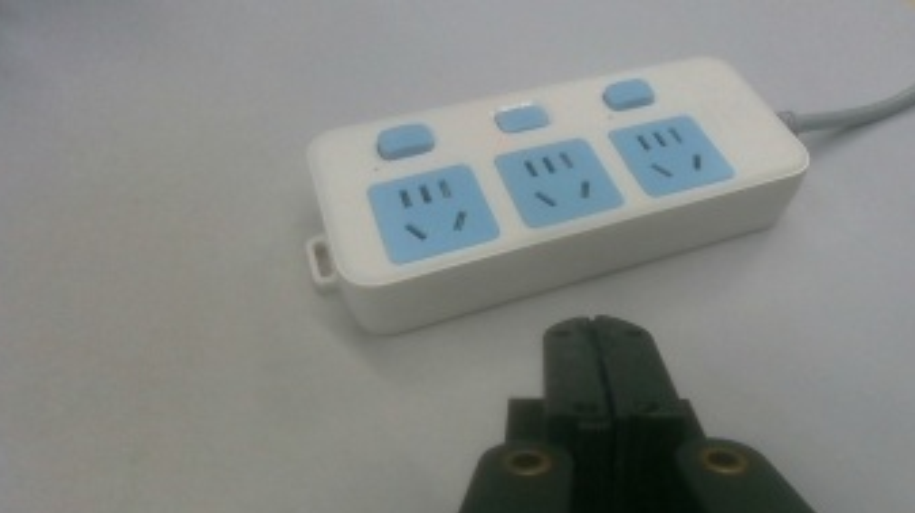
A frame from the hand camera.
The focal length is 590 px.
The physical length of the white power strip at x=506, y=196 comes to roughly 0.177m.
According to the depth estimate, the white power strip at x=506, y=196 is 0.188m from the camera.
